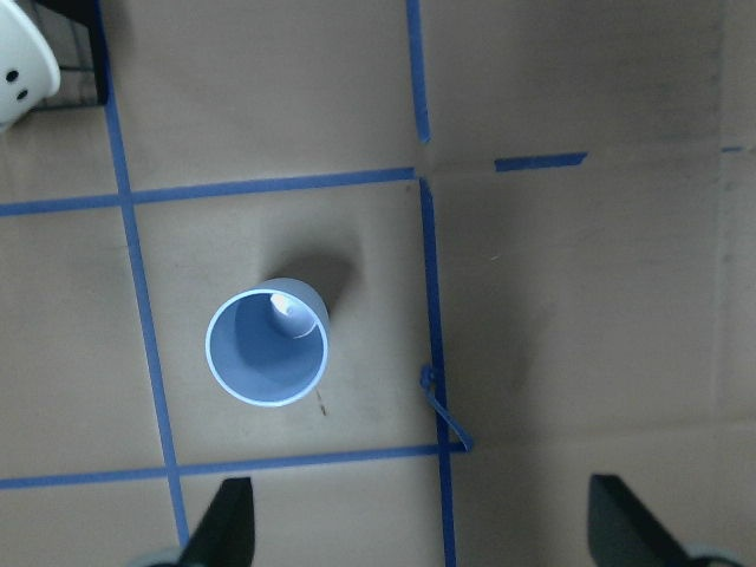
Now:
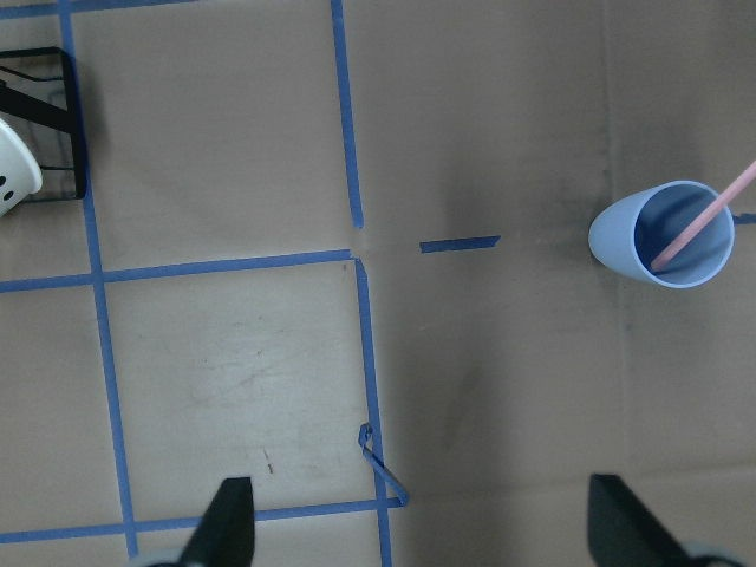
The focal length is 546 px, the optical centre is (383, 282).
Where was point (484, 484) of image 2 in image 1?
[555, 429]
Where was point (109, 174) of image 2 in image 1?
[134, 76]
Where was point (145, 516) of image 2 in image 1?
[189, 460]
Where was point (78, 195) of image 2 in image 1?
[100, 101]
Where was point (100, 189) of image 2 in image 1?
[125, 94]
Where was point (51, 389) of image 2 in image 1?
[79, 324]
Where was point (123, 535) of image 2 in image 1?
[165, 480]
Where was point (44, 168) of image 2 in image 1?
[59, 66]
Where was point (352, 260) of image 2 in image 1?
[416, 180]
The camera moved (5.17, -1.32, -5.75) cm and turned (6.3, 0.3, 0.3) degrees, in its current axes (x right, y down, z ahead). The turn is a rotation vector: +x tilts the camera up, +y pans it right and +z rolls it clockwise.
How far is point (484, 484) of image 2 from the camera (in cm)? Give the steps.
In image 1: (555, 429)
Lens distortion: small
Without the rotation = (555, 429) rotated by (-6.3, -0.3, -0.3) degrees = (559, 494)
Disparity in x = 559 - 484 = 75 px
Pixels from centre = 559 - 383 = 176 px
Depth = (focal length * move right - pixels from centre * move ahead) / disparity = (546 * 5.17 - 176 * (-5.75)) / 75 = (2822.82 - (-1012)) / 75 = 3834.82 / 75 = 51.1 cm
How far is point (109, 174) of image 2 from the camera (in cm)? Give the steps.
In image 1: (134, 76)
Lens distortion: small
Without the rotation = (134, 76) rotated by (-6.3, -0.3, -0.3) degrees = (138, 143)
Disparity in y = 143 - 174 = -31 px
Pixels from centre = 143 - 282 = -139 px
Depth = (focal length * move down - pixels from centre * move ahead) / disparity = (546 * (-1.32) - (-139) * (-5.75)) / (-31) = (-720.72 - 799.25) / (-31) = -1519.97 / (-31) = 49.0 cm
